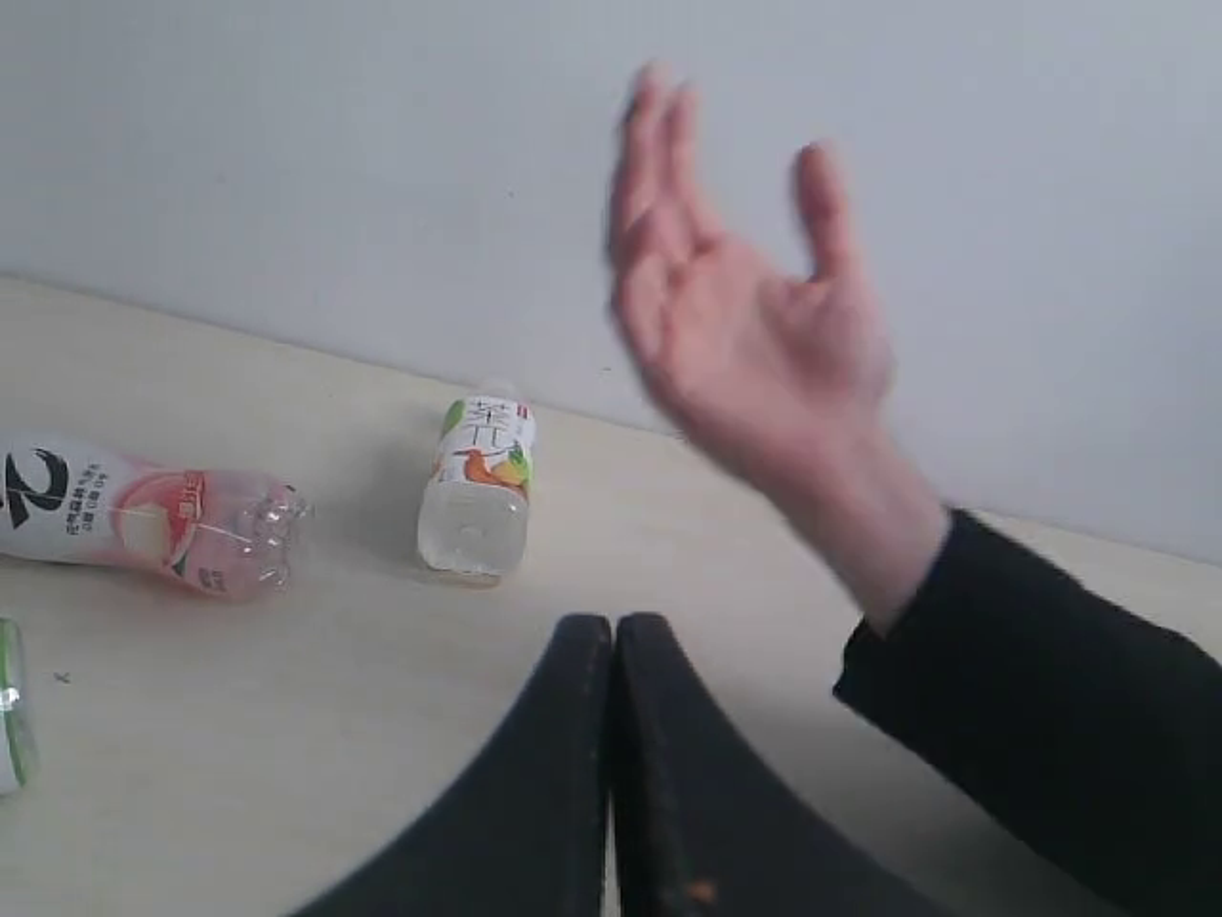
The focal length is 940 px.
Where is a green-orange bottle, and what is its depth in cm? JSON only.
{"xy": [478, 488], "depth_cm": 53.2}
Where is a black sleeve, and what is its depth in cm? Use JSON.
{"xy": [1070, 707], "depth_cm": 31.5}
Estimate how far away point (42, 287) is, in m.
0.81
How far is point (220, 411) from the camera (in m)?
0.68
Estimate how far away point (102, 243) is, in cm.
79.5
